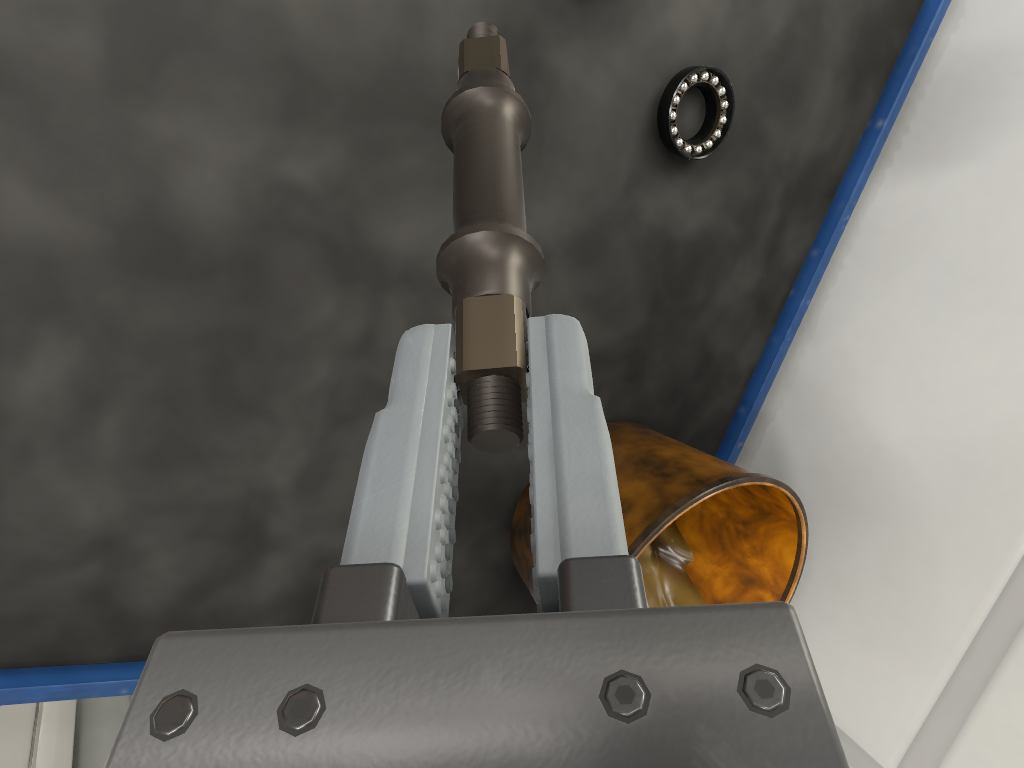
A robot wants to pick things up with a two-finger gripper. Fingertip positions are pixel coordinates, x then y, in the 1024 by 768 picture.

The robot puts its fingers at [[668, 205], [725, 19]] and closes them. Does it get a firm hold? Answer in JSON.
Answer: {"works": true}

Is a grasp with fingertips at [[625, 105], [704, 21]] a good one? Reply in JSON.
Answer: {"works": false, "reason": "slips"}

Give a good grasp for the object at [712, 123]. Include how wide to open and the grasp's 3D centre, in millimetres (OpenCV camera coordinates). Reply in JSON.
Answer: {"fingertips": [[680, 181], [699, 39]], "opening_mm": 64, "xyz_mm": [86, -132, 317]}

